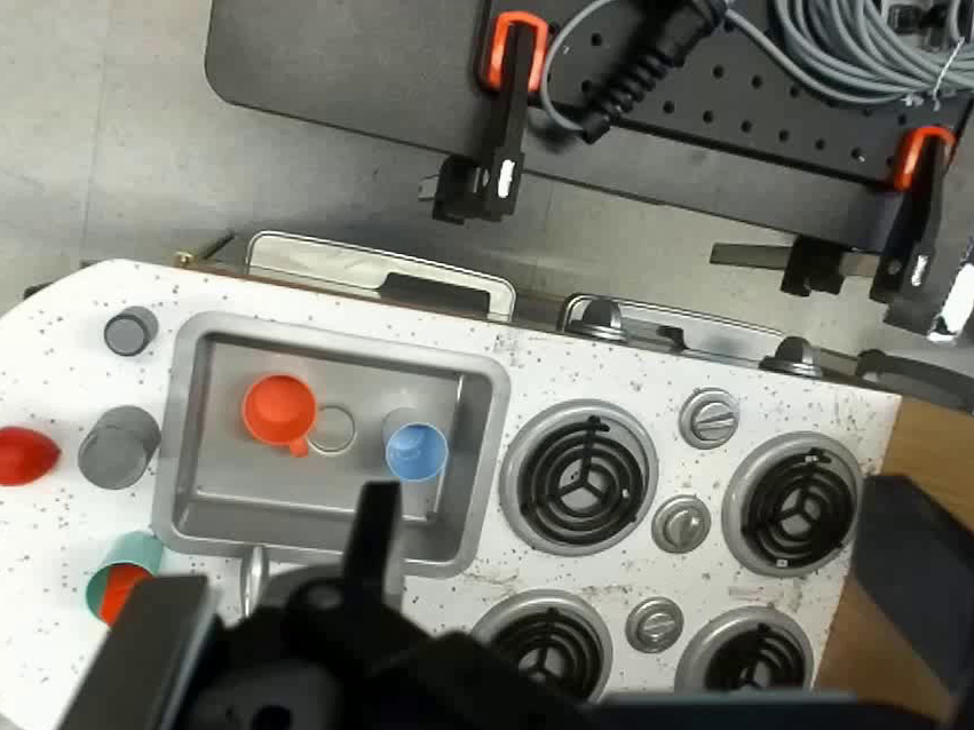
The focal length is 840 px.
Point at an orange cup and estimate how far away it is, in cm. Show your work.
Location: (279, 410)
Endpoints: (244, 399), (314, 422)
Size in the image = sqrt((314 - 244)**2 + (422 - 399)**2) = 74 px
Actual size ~ 5.6 cm
Distance from the camera = focal length * actual size / size in the image = 840 * 5.6 / 74 = 63.6 cm
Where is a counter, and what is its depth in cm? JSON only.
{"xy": [4, 549], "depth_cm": 61.2}
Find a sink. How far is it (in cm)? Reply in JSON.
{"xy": [274, 521], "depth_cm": 67.7}
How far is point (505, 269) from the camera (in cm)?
117.9
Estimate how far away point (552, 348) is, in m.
0.65
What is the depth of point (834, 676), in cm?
72.5
